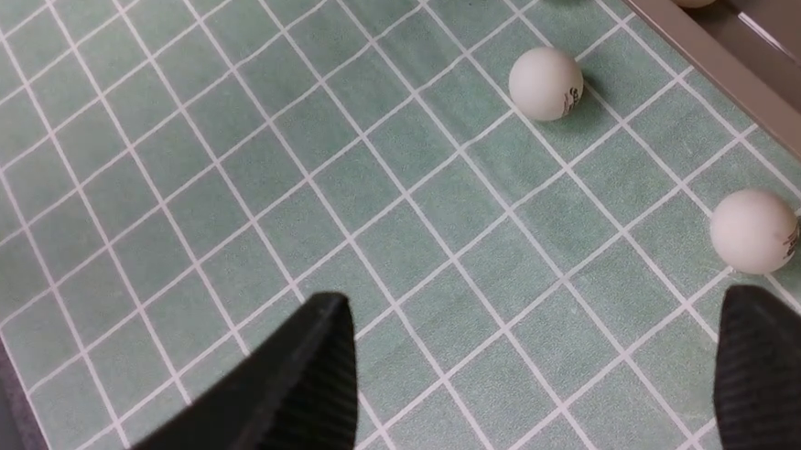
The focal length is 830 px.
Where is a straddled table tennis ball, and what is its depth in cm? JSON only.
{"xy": [754, 219], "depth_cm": 38.3}
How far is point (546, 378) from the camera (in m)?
0.41
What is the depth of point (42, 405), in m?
0.47
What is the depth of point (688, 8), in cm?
46.6
